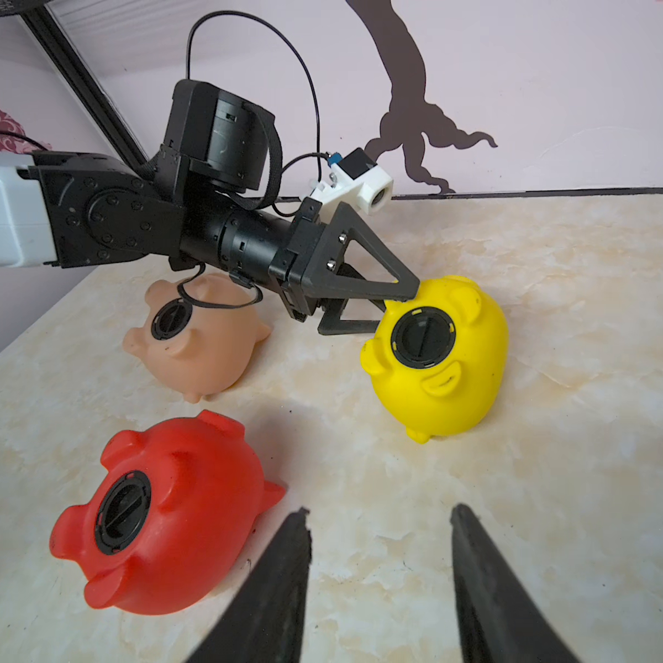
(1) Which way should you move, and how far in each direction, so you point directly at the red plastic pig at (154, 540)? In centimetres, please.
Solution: left: 13.1 cm; down: 11.6 cm
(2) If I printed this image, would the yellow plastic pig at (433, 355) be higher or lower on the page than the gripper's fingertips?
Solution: higher
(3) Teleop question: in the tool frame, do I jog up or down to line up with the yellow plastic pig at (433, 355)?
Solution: down
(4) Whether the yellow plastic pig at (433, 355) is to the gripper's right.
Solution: yes
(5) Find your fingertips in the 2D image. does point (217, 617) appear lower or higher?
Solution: lower
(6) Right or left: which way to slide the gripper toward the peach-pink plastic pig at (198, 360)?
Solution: left
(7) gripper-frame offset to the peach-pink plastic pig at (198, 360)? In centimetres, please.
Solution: left: 16.6 cm; down: 9.5 cm; forward: 22.4 cm
